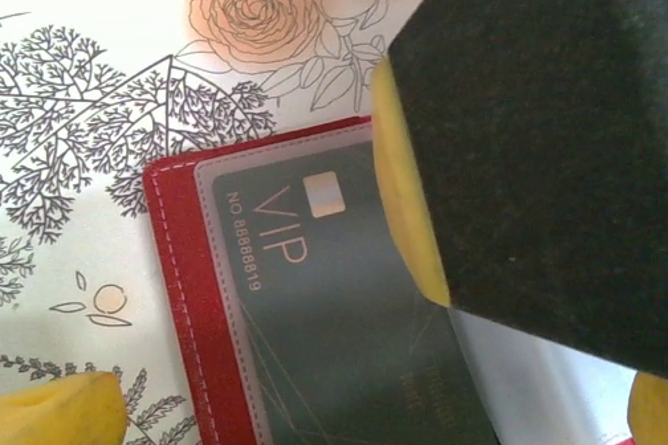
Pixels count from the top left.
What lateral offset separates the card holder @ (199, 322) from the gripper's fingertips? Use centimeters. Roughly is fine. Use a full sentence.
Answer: The left/right gap between the gripper fingers and the card holder @ (199, 322) measures 4cm left.
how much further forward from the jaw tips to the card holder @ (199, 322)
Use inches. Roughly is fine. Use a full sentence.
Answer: Along where the gripper points, the separation between its tips and the card holder @ (199, 322) is 1in.
